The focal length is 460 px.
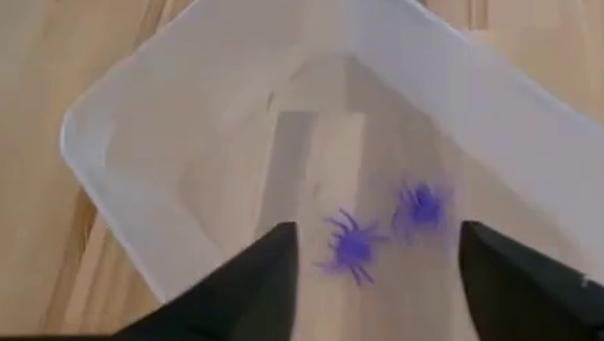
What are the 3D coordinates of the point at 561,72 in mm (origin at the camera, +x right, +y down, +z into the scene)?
(117, -44, 194)

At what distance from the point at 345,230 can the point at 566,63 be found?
12.5 centimetres

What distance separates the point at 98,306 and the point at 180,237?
4.8 centimetres

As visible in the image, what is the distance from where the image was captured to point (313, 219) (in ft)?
0.66

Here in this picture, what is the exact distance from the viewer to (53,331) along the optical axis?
0.722 ft

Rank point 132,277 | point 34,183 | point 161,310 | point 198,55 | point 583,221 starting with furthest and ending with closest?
point 34,183 > point 132,277 > point 198,55 > point 583,221 > point 161,310

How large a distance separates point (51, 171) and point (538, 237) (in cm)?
24.4

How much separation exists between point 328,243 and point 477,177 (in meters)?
0.07

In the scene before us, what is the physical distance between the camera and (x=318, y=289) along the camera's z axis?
191 millimetres

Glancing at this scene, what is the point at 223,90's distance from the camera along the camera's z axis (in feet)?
0.73

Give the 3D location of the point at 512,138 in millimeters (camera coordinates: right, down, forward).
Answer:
(91, -14, 189)

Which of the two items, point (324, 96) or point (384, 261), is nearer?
point (384, 261)

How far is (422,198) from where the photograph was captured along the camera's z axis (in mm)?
191

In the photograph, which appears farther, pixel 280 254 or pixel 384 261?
pixel 384 261

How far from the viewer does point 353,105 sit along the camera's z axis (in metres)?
0.22

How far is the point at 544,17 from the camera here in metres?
0.21

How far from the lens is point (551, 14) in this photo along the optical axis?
0.21 meters
